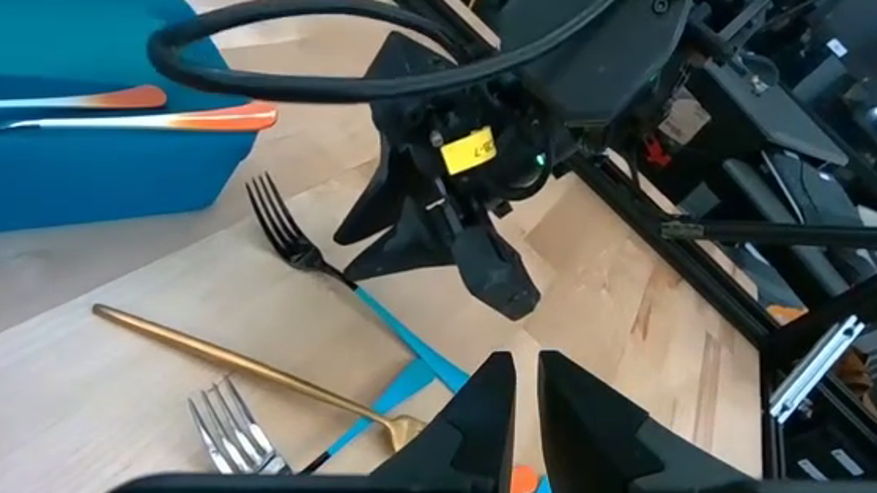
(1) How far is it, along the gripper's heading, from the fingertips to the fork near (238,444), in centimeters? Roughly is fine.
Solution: 11
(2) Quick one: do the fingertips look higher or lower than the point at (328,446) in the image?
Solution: higher
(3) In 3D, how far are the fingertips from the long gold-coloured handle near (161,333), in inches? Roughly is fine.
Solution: 9
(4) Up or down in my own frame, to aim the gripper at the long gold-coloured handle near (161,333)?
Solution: down
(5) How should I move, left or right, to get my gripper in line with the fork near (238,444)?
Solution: left
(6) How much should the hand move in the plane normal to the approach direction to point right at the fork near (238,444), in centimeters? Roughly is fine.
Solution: 12 to the left and 10 down
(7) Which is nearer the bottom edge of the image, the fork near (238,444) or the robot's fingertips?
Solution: the fork near (238,444)
